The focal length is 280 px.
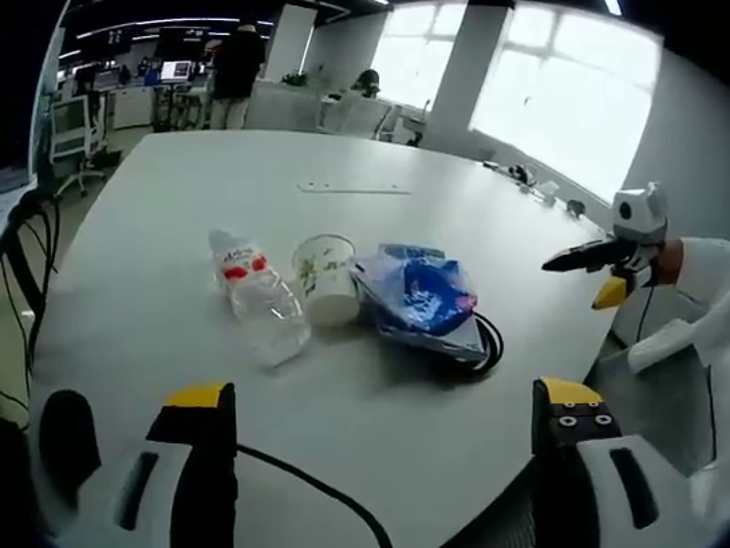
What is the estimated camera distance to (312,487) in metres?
0.159

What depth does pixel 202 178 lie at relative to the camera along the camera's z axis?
0.499 m

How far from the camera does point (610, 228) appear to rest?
64.76 inches

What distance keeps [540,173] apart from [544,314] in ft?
7.747

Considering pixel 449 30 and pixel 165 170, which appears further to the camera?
pixel 449 30

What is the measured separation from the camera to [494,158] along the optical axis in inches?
96.72

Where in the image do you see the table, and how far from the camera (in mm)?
(389,438), 204 mm

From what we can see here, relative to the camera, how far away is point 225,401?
89mm

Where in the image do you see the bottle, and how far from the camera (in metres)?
[257, 296], 0.239 metres

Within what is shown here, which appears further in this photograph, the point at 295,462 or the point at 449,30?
the point at 449,30

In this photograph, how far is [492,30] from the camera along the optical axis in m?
1.990

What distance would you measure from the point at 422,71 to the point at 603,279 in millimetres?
3601

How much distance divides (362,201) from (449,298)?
33.7 cm

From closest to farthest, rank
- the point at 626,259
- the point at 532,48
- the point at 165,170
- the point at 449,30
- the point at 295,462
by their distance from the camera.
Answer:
the point at 295,462 < the point at 626,259 < the point at 165,170 < the point at 532,48 < the point at 449,30

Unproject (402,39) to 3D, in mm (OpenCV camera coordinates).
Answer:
(494, -3502, 3124)

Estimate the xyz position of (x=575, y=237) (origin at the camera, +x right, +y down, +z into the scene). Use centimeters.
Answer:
(84.0, -13.7, 89.7)

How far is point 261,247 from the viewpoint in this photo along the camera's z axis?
0.371 metres

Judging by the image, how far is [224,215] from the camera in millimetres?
411

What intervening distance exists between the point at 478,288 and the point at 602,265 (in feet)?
0.656
